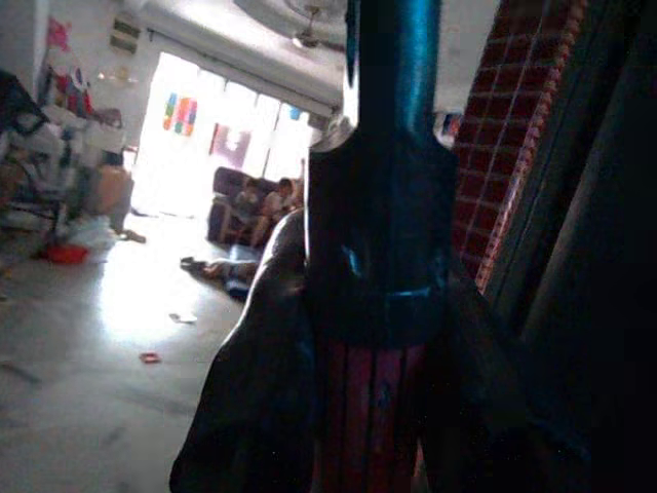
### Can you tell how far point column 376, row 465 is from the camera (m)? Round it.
0.07 metres

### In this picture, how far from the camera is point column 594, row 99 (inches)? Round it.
31 inches

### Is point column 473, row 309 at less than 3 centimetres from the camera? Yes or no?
no

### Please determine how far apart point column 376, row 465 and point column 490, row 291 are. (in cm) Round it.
77 centimetres

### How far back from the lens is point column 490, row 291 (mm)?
788 millimetres

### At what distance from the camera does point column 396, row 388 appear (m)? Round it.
0.07 metres

